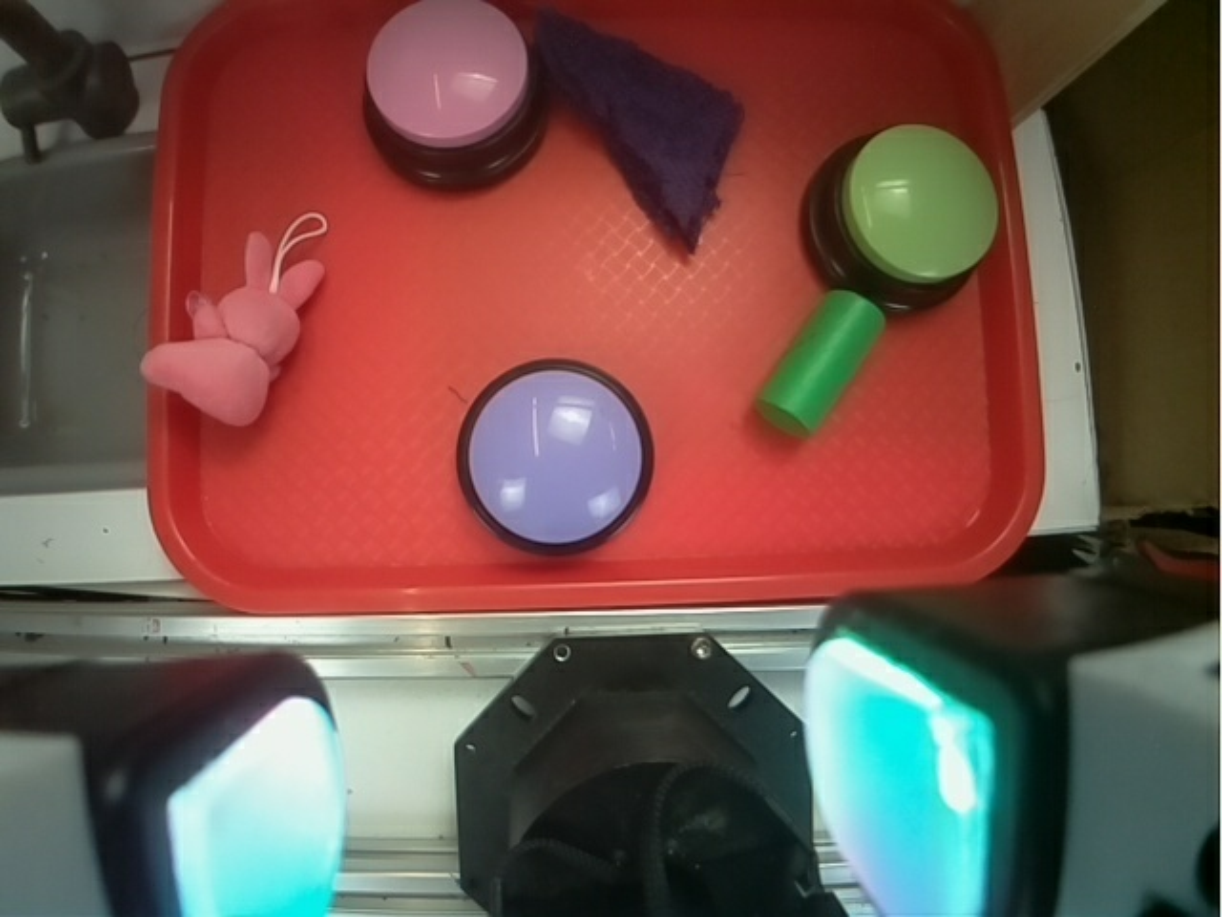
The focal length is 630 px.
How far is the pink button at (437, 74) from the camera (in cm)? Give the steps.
Real size: about 8.0 cm
Opposite edges: (367, 74), (527, 74)
Size in the image = 527 - 367 = 160 px
Distance from the camera = focal length * real size / size in the image = 630 * 8.0 / 160 = 31.5 cm
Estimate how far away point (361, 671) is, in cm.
31.3
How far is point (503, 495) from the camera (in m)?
0.287
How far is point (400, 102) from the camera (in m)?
0.299
